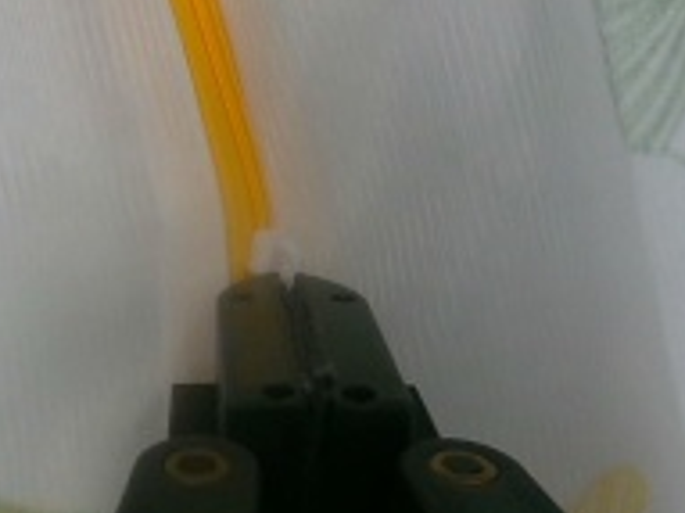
From the viewpoint of this photo, the surface at (x=173, y=102) is 11 cm away.
Compared with the surface at (x=163, y=414), the surface at (x=410, y=12) is farther from the lens by 3 cm.
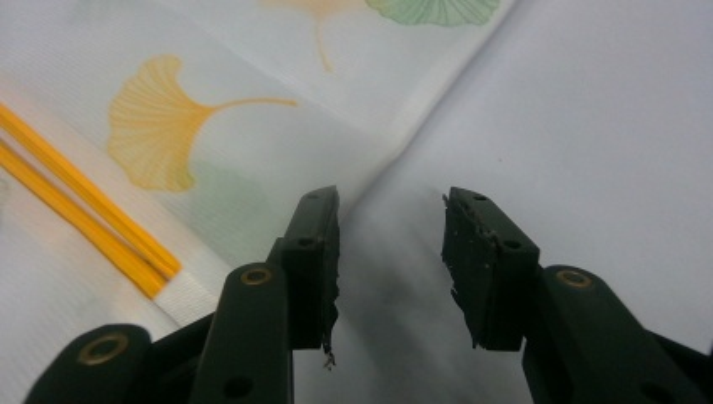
From the viewpoint of this photo, the orange zipper at (x=86, y=221) is 11 cm away.
